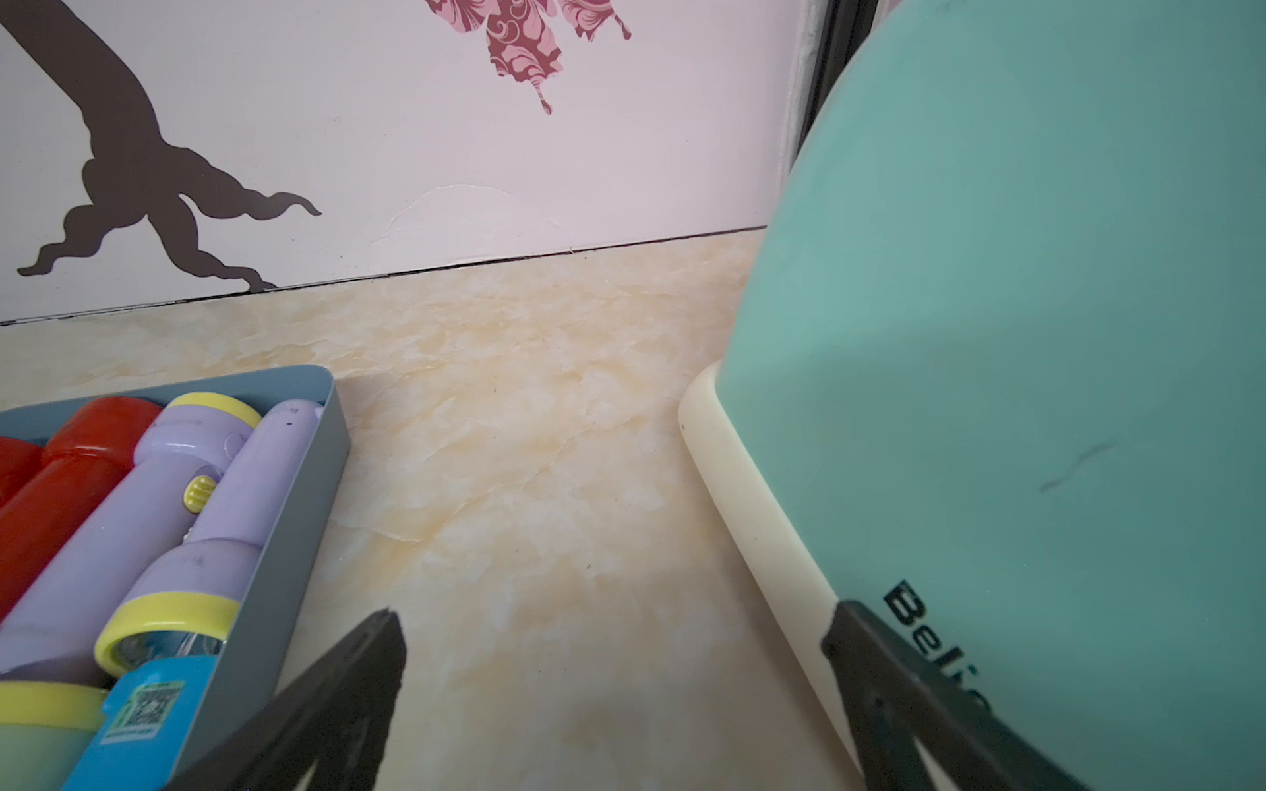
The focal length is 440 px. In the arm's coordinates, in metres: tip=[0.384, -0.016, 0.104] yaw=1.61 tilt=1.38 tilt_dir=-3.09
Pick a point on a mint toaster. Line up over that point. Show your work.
Mint toaster: pixel (1027, 341)
Where the gripper would land: (633, 772)
Error right in the image ≈ 0.083 m
Error up in the image ≈ 0.031 m
Image right, in the arm's axes = (cos(yaw), sin(yaw)) = (cos(1.61), sin(1.61)) = (-0.039, 0.999)
Image up, in the arm's axes = (-sin(yaw), cos(yaw)) = (-0.999, -0.039)
Move = error right × image right + error up × image up = 0.083 × (-0.039, 0.999) + 0.031 × (-0.999, -0.039) = (-0.034, 0.082) m
Target = tip + move = (0.384, -0.016) + (-0.034, 0.082) = (0.350, 0.066) m
Distance to move = √((-0.034)² + 0.082²) = 0.089 m
Lined up before the move (within 0.02 m)? 0.089 ≥ 0.02, so no
